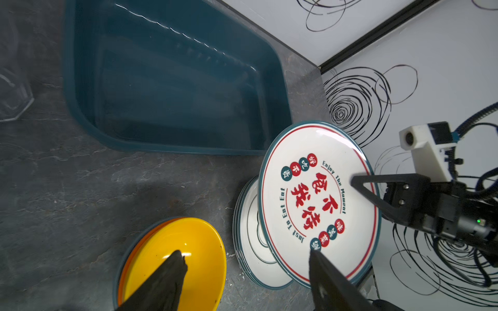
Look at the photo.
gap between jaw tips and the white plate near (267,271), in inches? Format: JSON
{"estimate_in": 10.4}
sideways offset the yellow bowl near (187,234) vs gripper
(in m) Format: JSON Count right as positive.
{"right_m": -0.069}
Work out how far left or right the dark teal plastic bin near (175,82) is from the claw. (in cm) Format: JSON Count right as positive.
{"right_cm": -11.8}
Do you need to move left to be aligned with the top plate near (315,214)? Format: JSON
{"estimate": false}
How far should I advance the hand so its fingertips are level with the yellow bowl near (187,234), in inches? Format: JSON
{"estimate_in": 3.5}
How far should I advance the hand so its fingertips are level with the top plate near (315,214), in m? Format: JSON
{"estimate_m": 0.118}
